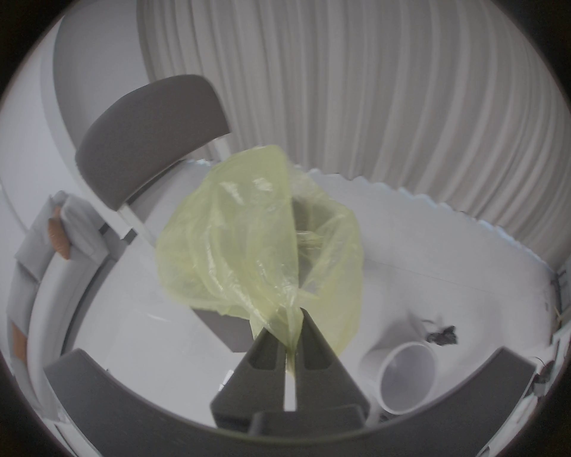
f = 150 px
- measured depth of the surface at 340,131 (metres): 0.988
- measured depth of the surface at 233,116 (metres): 1.213
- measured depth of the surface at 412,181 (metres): 0.952
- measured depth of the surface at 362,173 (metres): 1.130
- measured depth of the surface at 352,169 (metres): 1.141
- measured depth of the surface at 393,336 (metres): 0.479
